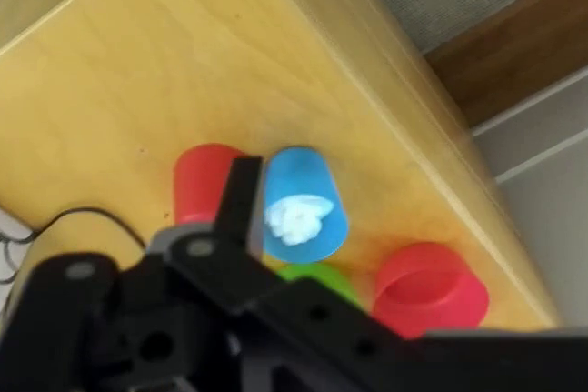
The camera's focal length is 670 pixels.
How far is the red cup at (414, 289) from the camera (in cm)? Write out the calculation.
Physical size ≈ 11.0 cm
Edges: (374, 296), (478, 280)
Apparent size = sqrt((478 - 374)^2 + (296 - 280)^2) = 105 px
Depth = focal length * physical size / apparent size = 670 * 11.0 / 105 = 70.2 cm
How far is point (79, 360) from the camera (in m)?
0.090
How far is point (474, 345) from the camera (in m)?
0.094
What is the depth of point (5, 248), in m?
0.596
